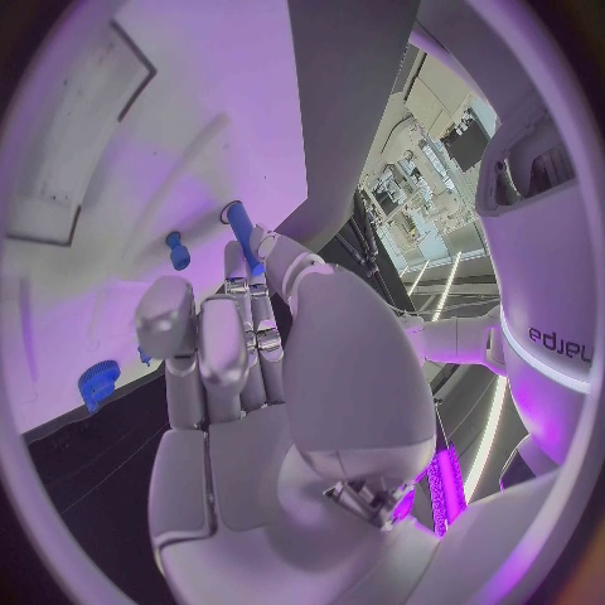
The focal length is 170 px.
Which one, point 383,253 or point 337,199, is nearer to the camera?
point 337,199

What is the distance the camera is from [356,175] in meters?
0.30

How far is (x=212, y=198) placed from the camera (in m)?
0.11

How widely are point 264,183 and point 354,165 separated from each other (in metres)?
0.20

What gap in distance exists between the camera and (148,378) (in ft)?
0.89

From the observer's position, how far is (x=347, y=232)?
2.266 ft

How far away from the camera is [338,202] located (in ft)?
1.16

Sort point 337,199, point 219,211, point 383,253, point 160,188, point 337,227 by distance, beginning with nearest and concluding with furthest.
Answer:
point 160,188 < point 219,211 < point 337,199 < point 337,227 < point 383,253

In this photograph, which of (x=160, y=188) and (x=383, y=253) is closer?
(x=160, y=188)

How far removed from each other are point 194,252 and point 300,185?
0.14 m

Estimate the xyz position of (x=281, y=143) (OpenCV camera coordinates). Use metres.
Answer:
(-0.012, -0.104, 0.116)

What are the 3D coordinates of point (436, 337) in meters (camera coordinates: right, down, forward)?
(0.352, 0.071, 0.339)

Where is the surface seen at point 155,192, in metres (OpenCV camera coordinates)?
(-0.080, -0.050, 0.069)

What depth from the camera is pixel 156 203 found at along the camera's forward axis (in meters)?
0.07

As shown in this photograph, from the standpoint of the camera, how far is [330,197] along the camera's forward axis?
0.29 metres

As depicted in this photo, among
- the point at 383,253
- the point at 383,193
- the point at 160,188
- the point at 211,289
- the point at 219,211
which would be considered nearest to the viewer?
the point at 160,188

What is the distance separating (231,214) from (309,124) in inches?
3.67

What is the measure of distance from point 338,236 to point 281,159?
1.855 ft

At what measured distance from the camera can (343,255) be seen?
66.6 centimetres

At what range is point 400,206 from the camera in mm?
2888

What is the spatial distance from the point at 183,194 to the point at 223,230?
0.200ft

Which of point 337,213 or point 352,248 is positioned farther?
point 352,248

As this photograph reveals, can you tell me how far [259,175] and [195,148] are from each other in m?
0.07
